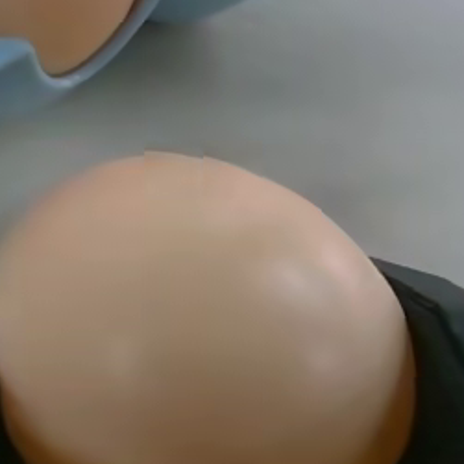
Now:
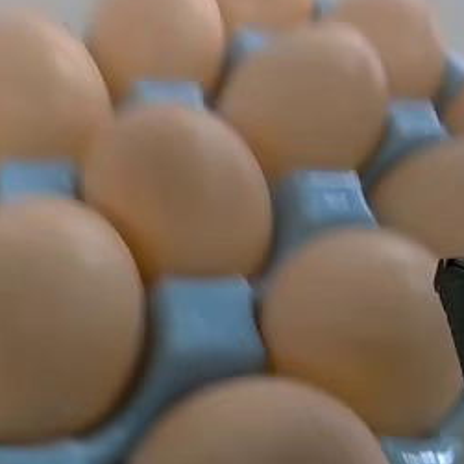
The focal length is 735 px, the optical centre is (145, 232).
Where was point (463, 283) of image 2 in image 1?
on the gripper
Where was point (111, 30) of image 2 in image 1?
out of view
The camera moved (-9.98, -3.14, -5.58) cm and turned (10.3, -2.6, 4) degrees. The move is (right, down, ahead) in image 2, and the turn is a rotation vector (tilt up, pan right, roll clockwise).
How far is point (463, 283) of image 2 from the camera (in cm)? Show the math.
Same point in image 1: it moves with the camera, so can't triangulate
Depth by eye ≈ 9.7 cm
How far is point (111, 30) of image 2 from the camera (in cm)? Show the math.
Same point in image 1: out of view, so can't triangulate
Depth by eye ≈ 20.7 cm
